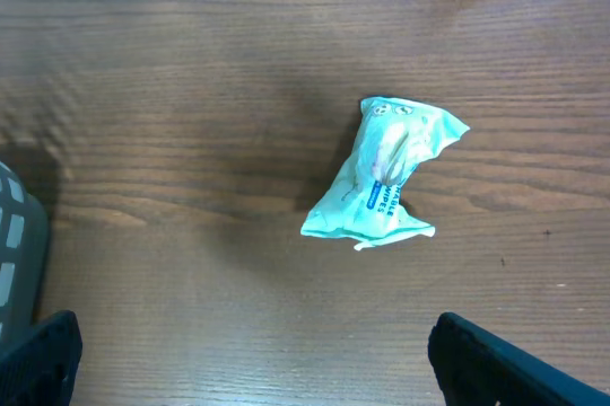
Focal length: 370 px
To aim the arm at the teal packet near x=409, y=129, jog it 0.104 m to the right and 0.011 m up.
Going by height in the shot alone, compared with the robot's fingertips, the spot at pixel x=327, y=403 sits lower.
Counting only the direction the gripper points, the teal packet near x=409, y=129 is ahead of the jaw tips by 0.167 m.
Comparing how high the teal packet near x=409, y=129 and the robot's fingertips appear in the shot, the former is higher.
